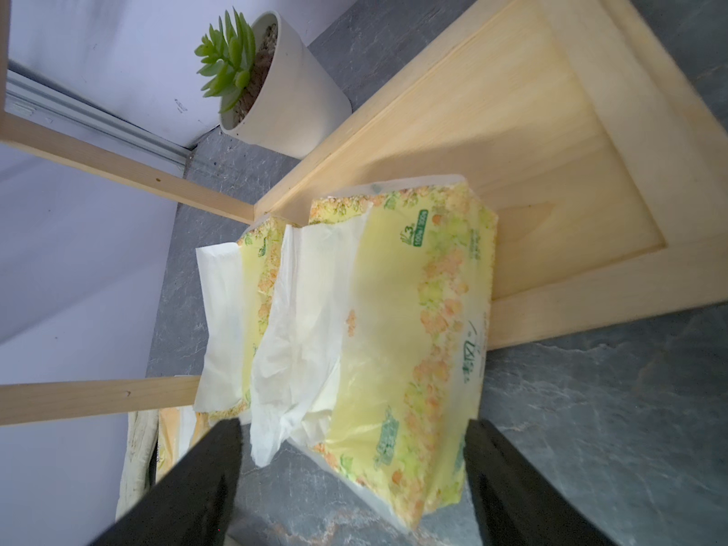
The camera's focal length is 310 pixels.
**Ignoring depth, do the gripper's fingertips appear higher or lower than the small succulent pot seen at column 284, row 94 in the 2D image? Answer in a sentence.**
In the 2D image, the gripper's fingertips appear lower than the small succulent pot seen at column 284, row 94.

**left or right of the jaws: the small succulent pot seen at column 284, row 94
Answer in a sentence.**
Horizontally, the small succulent pot seen at column 284, row 94 is offset from the gripper to the left.

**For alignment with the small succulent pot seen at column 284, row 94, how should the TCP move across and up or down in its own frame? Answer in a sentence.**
To center the small succulent pot seen at column 284, row 94 on the tool axis, the gripper moves 5.1 cm to the left and 9.2 cm up.

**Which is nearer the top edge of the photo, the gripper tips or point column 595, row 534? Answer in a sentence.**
The gripper tips are closer to the top edge than point column 595, row 534.

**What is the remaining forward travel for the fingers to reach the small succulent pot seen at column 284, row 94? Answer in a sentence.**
Depth-wise, along the approach, the small succulent pot seen at column 284, row 94 lies in front of the fingers by 19.3 cm.

